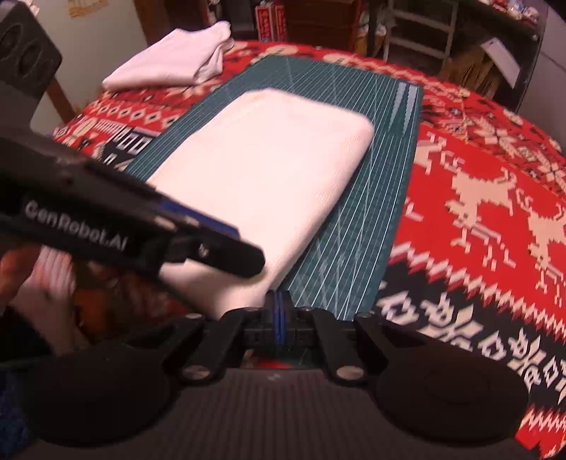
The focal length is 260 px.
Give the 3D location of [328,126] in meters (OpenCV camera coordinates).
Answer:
(0.050, -0.096, 0.223)

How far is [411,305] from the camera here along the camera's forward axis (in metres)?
0.171

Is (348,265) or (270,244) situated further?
(348,265)

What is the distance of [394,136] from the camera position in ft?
0.887

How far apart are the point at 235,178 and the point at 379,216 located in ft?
0.407

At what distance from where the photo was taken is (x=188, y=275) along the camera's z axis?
160 mm

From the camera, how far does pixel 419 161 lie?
0.247 meters

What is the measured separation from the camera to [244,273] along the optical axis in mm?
140

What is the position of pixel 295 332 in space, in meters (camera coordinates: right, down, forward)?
(0.007, 0.035, 0.086)

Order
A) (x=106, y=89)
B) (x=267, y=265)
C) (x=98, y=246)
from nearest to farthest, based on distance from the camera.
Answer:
1. (x=98, y=246)
2. (x=267, y=265)
3. (x=106, y=89)

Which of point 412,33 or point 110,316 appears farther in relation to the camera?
point 412,33

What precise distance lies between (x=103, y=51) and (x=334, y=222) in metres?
1.708

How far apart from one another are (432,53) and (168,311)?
1.951 meters

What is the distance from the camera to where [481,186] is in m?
0.224

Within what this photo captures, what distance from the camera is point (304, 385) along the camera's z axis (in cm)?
5.3

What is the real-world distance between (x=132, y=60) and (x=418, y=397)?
67.4 centimetres

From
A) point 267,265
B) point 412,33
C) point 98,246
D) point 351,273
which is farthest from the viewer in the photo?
point 412,33

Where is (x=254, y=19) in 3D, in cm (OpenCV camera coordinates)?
(-15.7, -171.9, 161.7)

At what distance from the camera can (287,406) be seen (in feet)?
0.152

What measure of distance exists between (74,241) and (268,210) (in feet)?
0.423

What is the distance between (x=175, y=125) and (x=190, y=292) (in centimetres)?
25.7

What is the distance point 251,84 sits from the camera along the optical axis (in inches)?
14.28
